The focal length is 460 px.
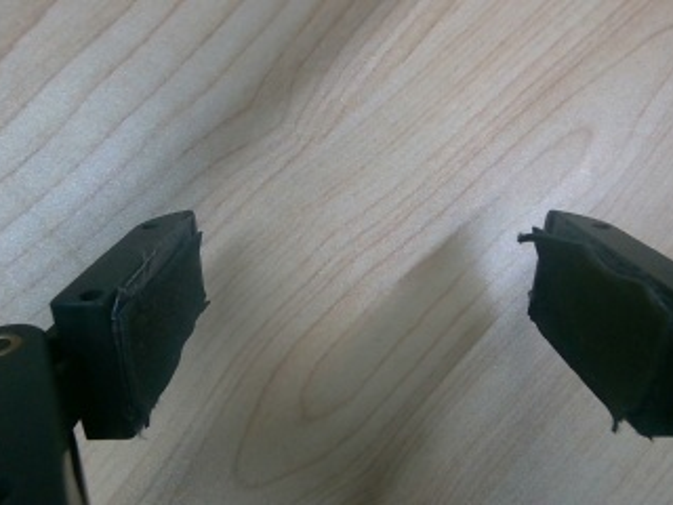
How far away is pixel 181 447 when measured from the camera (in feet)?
0.35

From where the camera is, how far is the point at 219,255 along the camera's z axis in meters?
0.11

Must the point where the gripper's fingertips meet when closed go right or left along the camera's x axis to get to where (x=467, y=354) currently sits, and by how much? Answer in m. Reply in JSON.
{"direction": "right", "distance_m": 0.027}

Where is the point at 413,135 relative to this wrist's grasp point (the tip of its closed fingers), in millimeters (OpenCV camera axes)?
(14, -25, 9)

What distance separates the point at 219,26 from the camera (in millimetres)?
115

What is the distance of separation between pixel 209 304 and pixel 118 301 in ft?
0.14

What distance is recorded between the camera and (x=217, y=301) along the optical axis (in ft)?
0.36

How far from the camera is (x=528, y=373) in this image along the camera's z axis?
0.11 metres

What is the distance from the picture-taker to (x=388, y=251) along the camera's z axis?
0.373ft

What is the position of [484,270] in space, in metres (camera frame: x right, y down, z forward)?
(0.037, 0.005, 0.115)

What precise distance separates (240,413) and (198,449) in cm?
1.3

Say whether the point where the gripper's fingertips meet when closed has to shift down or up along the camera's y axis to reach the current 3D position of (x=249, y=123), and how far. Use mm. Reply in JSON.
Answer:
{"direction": "up", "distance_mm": 28}

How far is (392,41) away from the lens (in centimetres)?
11.8

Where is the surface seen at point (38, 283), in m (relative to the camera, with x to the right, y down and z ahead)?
(-0.070, 0.007, 0.107)

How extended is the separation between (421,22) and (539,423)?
10.7cm

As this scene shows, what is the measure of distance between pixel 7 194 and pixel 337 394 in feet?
0.30

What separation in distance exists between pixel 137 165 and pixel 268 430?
0.232ft

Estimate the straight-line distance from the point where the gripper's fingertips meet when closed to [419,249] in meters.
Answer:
0.02

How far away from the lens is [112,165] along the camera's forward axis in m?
0.11

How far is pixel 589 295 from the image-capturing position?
0.265 feet

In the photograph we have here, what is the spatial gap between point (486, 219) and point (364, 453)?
2.57 inches

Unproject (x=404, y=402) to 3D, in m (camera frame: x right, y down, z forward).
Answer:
(0.017, 0.037, 0.111)
